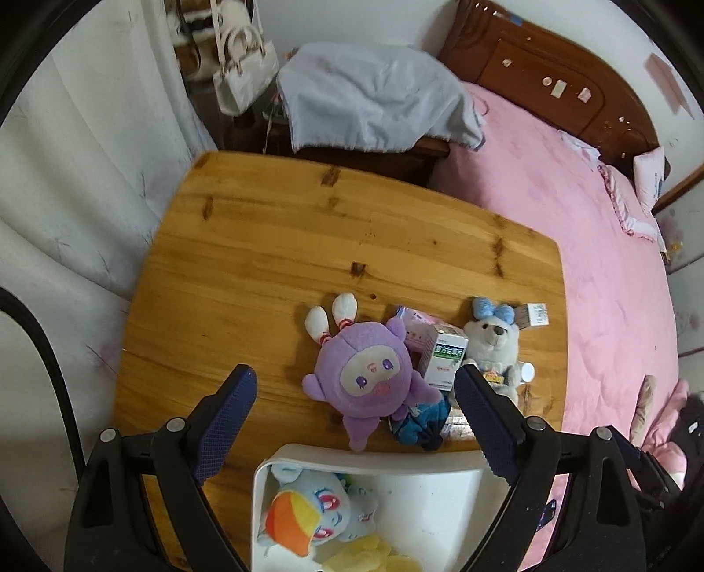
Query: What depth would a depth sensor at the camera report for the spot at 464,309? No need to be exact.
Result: 328mm.
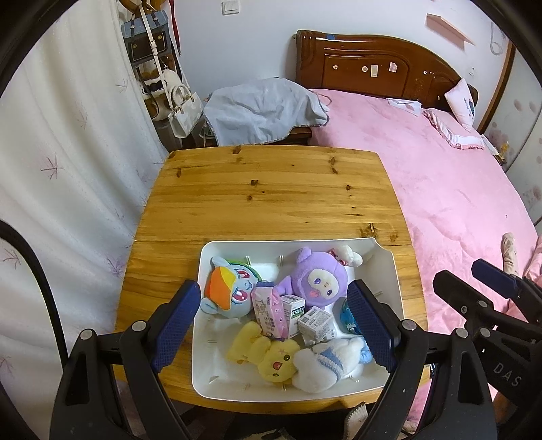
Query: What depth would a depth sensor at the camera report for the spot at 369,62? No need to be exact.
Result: 837mm.
